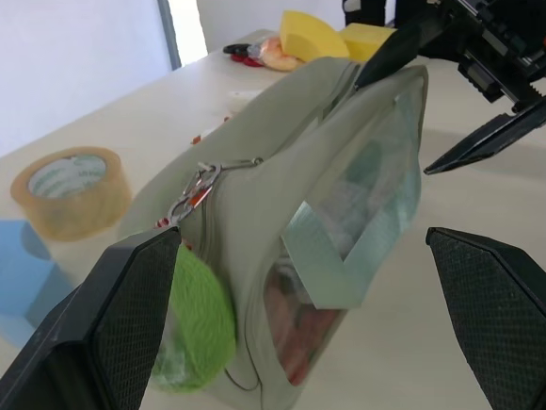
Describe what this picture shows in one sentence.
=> A grey bag with clear window panels and a fuzzy green ornament is held up over a pale table by a black robot gripper, with a roll of tape and some coloured objects around it.
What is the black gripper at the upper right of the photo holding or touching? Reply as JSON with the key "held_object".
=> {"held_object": "top edge of a grey bag"}
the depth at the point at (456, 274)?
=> Roughly 0.089m.
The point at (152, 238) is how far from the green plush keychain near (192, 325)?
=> Roughly 0.066m.
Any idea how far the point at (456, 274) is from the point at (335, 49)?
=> Roughly 0.579m.
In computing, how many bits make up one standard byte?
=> Eight bits
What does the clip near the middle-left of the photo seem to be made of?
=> Shiny metal
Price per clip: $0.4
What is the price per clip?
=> $0.4
